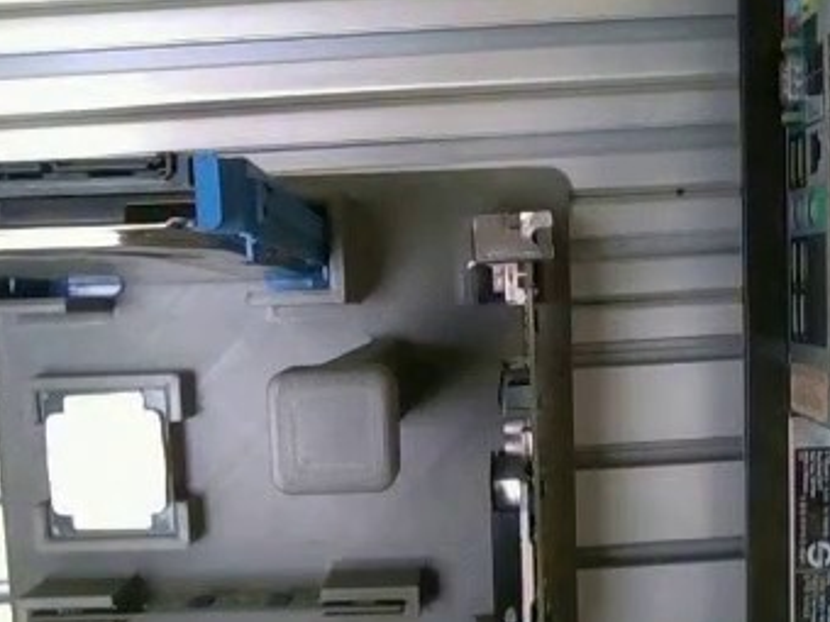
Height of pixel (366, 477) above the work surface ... 14 cm.
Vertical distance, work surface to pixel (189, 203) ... 16 cm.
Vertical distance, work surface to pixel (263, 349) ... 0 cm.
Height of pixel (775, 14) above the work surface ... 2 cm.
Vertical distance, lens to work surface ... 37 cm.
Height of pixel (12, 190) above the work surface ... 16 cm.
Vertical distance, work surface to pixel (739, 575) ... 0 cm.
